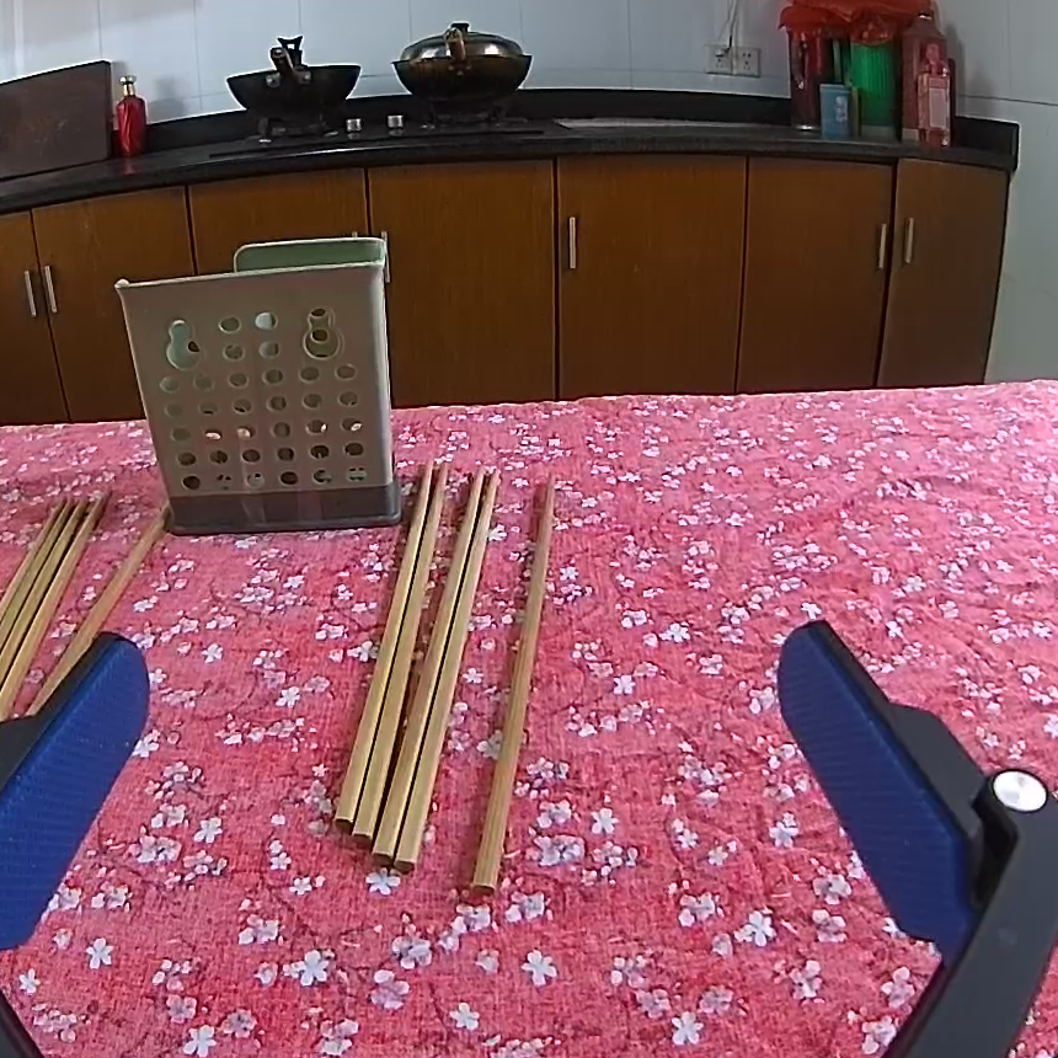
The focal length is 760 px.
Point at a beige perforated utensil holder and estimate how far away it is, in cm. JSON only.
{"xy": [265, 364], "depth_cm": 35.8}
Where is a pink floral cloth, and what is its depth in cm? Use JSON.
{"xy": [284, 1025], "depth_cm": 15.3}
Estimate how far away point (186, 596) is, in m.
0.34
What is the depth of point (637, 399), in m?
0.55
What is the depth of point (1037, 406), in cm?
50.7
